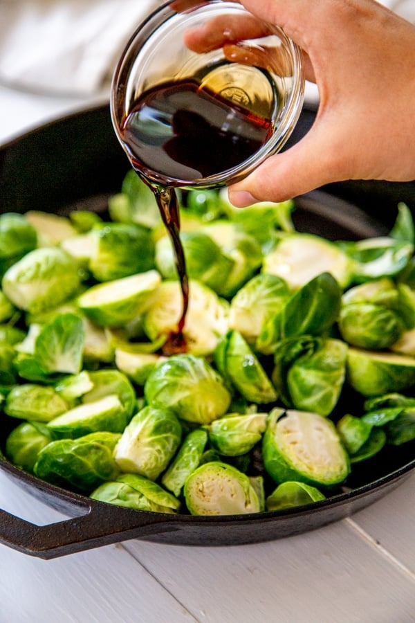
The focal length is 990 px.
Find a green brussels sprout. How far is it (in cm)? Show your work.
Pixel: (136, 494)
Endpoints: (95, 489), (179, 502)
Size in the image = √((179 − 95)² + (502 − 489)²) = 85 px
Physical size ≈ 3.4 cm
Distance = focal length × physical size ÷ size in the image = 990 × 3.4 ÷ 85 = 39.6 cm
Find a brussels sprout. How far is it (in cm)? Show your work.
Pixel: (303, 448)
Endpoints: (266, 428), (348, 473)
Size in the image = √((348 − 266)² + (473 − 428)²) = 94 px
Physical size ≈ 3.9 cm
Distance = focal length × physical size ÷ size in the image = 990 × 3.9 ÷ 94 = 41.1 cm
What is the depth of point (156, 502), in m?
0.390
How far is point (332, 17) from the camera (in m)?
0.350
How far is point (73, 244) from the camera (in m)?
0.500
